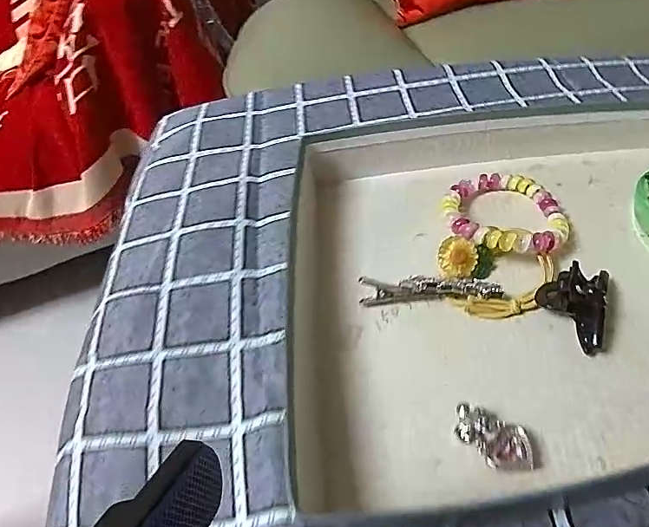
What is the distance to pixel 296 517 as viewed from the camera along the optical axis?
150 mm

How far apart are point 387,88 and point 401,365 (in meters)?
0.25

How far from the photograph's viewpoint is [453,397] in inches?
7.97

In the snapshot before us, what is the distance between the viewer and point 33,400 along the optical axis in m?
1.00

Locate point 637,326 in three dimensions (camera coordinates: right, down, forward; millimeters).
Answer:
(135, 27, 203)

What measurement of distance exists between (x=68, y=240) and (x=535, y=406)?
886 millimetres

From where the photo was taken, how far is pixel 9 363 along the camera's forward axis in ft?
3.56

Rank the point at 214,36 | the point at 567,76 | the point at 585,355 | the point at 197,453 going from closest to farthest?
the point at 197,453, the point at 585,355, the point at 567,76, the point at 214,36

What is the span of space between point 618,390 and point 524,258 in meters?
0.08

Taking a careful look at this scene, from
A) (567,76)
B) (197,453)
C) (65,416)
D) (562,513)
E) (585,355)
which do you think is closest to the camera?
(197,453)

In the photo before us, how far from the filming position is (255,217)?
0.31 m

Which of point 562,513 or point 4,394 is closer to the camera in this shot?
point 562,513

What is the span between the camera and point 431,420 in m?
0.20

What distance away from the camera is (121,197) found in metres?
0.84

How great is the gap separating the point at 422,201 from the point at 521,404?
0.437 feet

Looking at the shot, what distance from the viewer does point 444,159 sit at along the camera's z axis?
11.97 inches

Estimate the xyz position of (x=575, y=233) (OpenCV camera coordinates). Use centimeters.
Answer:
(12.5, -1.6, 24.8)

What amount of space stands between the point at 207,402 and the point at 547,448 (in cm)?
14.5

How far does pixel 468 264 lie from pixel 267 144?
193 mm

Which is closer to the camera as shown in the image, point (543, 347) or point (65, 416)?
point (543, 347)

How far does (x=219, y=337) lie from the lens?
25.3cm

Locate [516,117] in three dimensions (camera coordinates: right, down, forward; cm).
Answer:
(10.7, -8.5, 28.5)

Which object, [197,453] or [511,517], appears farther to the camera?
[511,517]
